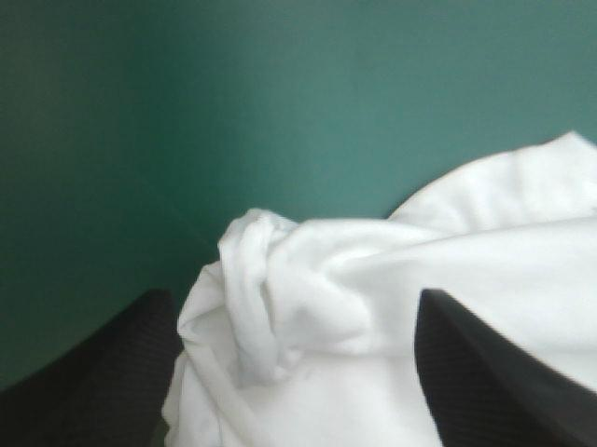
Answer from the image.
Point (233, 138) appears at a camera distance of 21 cm.
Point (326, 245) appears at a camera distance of 20 cm.
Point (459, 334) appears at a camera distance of 9 cm.
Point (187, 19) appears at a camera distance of 22 cm.
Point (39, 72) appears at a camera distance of 21 cm.
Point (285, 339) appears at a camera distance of 20 cm.
